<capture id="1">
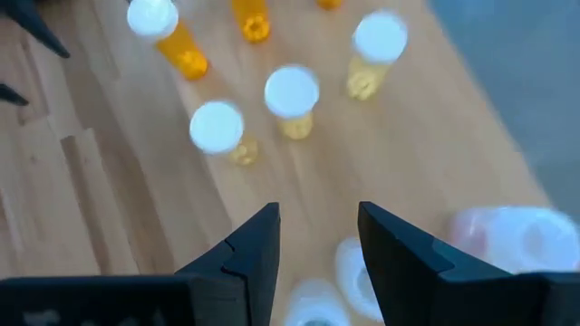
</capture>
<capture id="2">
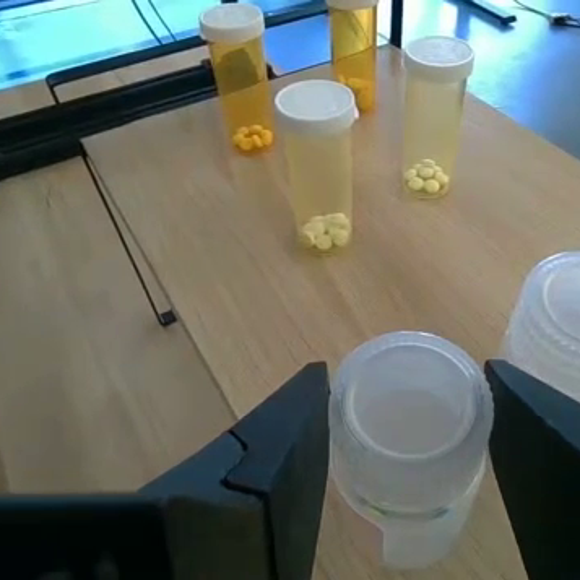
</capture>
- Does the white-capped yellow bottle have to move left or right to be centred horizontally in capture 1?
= left
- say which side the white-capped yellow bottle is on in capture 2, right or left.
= right
